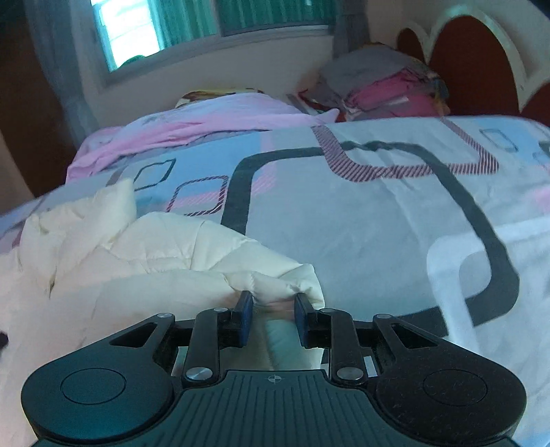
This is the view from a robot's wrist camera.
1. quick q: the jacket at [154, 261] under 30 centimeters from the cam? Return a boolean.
true
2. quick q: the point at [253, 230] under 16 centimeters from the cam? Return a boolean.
false
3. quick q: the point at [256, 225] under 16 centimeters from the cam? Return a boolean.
false
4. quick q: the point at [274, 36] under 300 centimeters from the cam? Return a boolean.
true
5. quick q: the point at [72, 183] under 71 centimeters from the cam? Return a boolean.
true
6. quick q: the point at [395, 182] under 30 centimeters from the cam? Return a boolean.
true
